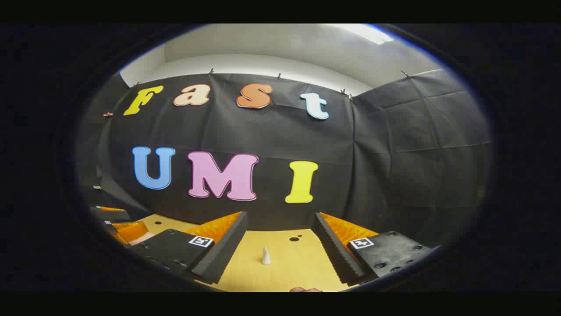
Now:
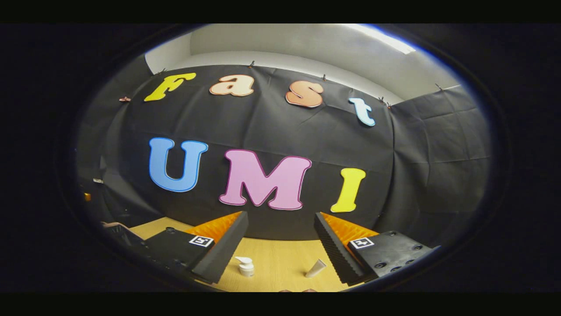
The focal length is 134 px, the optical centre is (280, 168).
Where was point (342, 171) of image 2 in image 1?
[291, 164]
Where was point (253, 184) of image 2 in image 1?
[211, 179]
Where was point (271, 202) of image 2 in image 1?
[228, 194]
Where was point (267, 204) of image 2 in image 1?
[226, 196]
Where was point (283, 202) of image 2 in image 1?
[238, 194]
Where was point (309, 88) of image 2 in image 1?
[259, 90]
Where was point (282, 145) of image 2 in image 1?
[233, 145]
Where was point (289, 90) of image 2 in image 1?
[240, 94]
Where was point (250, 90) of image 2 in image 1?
[206, 99]
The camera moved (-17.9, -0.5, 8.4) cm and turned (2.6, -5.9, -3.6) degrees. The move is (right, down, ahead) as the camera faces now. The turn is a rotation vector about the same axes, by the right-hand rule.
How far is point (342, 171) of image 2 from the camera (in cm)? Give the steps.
In image 1: (291, 164)
Lens distortion: too large to triangulate
Estimated depth ≈ 60.7 cm
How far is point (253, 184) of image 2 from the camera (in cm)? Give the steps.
In image 1: (211, 179)
Lens distortion: too large to triangulate
Estimated depth ≈ 55.2 cm
